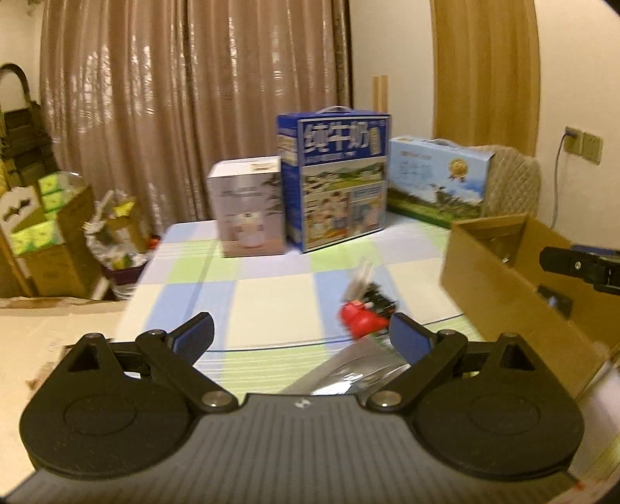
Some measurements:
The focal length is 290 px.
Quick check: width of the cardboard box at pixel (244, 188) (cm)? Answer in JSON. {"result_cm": 14.0}
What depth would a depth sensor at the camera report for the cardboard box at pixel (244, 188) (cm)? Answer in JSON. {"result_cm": 53.7}
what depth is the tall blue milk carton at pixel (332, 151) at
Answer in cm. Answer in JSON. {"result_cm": 54.0}
